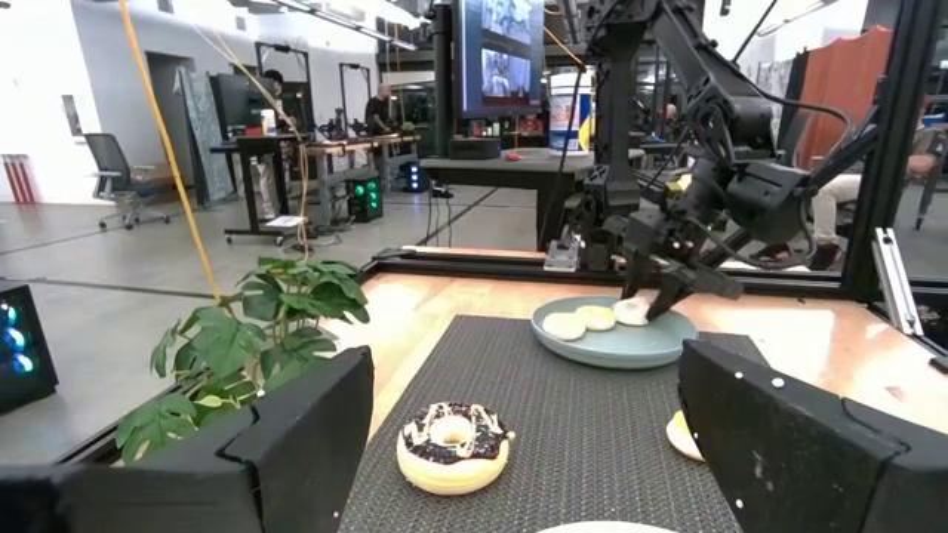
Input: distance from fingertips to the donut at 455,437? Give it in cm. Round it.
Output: about 27 cm
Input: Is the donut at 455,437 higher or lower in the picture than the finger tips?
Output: lower
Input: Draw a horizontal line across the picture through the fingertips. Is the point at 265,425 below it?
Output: yes
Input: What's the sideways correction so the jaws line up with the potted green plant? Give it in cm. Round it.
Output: left: 19 cm
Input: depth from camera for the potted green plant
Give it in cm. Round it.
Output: about 35 cm
